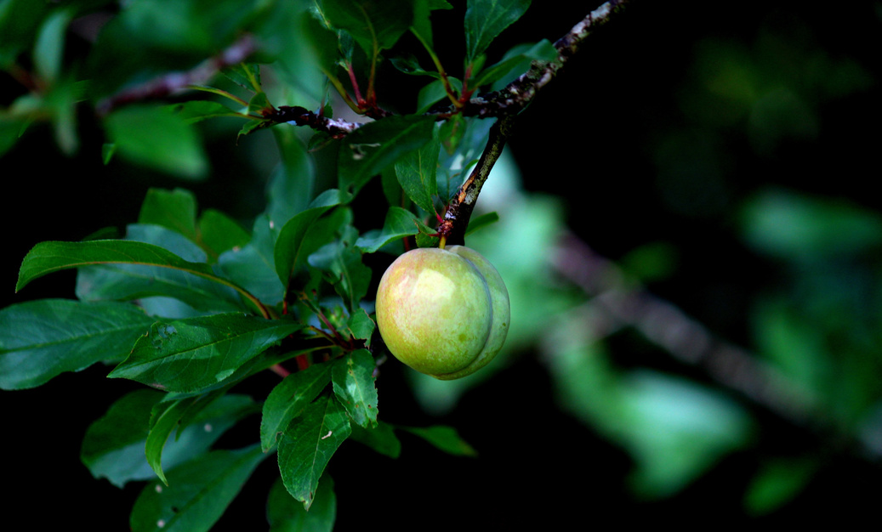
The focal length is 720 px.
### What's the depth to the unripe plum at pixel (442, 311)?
20 centimetres

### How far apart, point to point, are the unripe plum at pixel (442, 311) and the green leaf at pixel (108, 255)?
10 centimetres

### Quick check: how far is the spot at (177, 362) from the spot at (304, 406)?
4 centimetres

